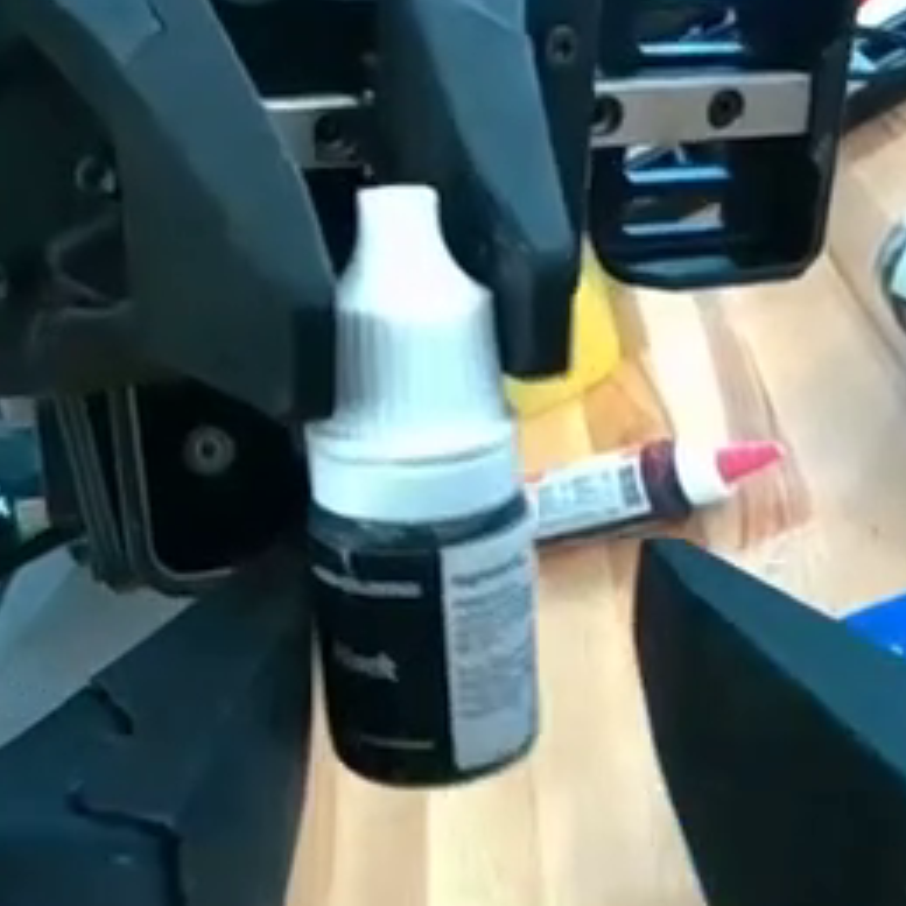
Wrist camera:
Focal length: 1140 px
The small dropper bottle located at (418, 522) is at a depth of 3 inches.
